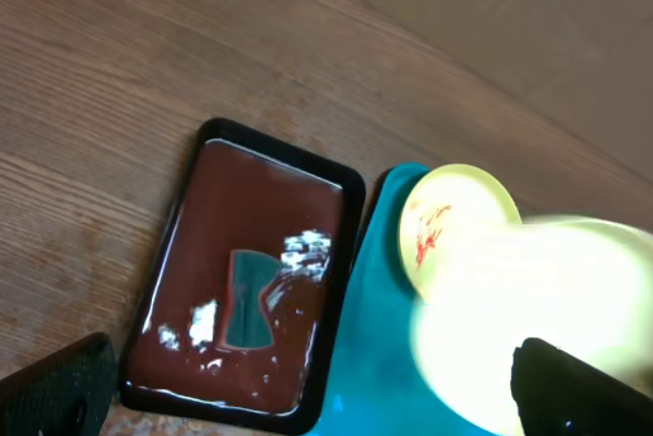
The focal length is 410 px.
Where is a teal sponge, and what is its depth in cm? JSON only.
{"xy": [248, 313], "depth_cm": 41.2}
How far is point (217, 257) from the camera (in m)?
0.411
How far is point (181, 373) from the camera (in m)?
0.378
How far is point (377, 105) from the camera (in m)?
0.531
